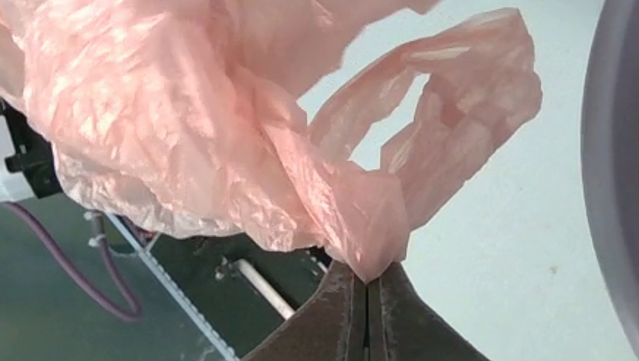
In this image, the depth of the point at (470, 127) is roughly 14 cm.
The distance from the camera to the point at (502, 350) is 44 cm.
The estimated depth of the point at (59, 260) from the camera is 67 cm.
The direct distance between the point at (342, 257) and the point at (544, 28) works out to 37 cm.
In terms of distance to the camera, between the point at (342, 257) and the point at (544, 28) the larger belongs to the point at (544, 28).
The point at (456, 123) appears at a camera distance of 14 cm.
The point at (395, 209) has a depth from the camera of 12 cm.
